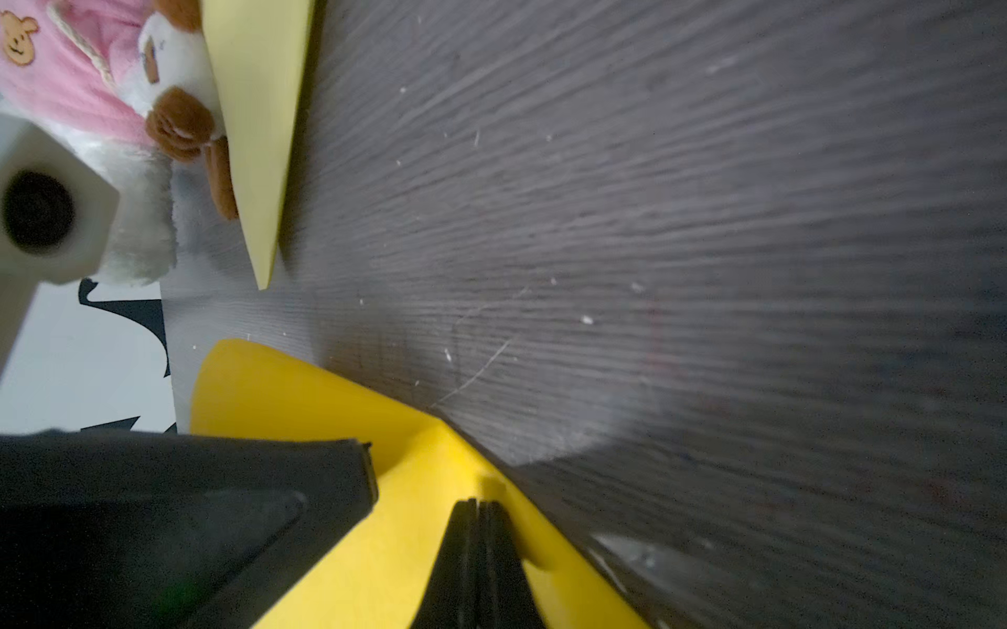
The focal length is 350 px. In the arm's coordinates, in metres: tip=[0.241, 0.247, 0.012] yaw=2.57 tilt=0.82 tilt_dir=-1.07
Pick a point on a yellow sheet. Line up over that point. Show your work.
Yellow sheet: at (256, 33)
Where the gripper would land: (487, 518)
Error right in the picture ≈ -0.119 m
Error up in the picture ≈ 0.156 m
Picture right, in the arm's axes = (cos(yaw), sin(yaw)) = (cos(2.57), sin(2.57)) = (-0.841, 0.541)
Picture up, in the arm's axes = (-sin(yaw), cos(yaw)) = (-0.541, -0.841)
Move = error right · picture right + error up · picture up = -0.119 · (-0.841, 0.541) + 0.156 · (-0.541, -0.841) = (0.016, -0.196) m
Goal = tip + move = (0.241, 0.247) + (0.016, -0.196) = (0.257, 0.051) m
Length of the move = √(0.016² + (-0.196)²) = 0.197 m
Already lined up (within 0.02 m)? 0.197 ≥ 0.02, so no
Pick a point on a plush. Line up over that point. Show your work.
Plush: at (106, 73)
Where the gripper would land: (487, 518)
Error right in the picture ≈ -0.325 m
Error up in the picture ≈ 0.198 m
Picture right, in the arm's axes = (cos(yaw), sin(yaw)) = (cos(2.57), sin(2.57)) = (-0.841, 0.541)
Picture up, in the arm's axes = (-sin(yaw), cos(yaw)) = (-0.541, -0.841)
Move = error right · picture right + error up · picture up = -0.325 · (-0.841, 0.541) + 0.198 · (-0.541, -0.841) = (0.166, -0.342) m
Goal = tip + move = (0.241, 0.247) + (0.166, -0.342) = (0.407, -0.095) m
Length of the move = √(0.166² + (-0.342)²) = 0.380 m
Already lined up (within 0.02 m)? 0.380 ≥ 0.02, so no
